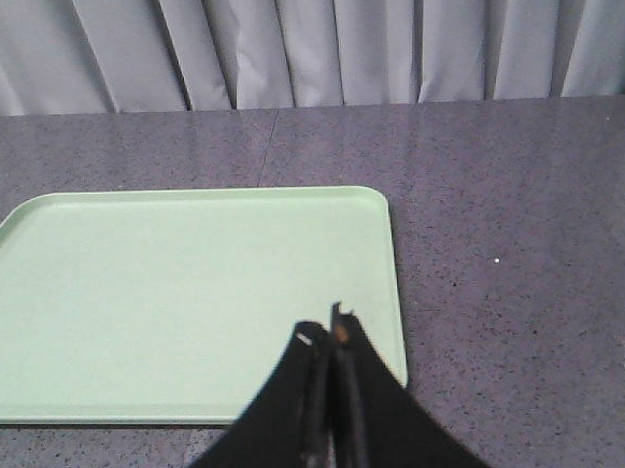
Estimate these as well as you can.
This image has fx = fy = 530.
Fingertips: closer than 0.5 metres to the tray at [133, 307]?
yes
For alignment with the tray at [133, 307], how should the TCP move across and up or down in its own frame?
left: 0.152 metres, down: 0.147 metres
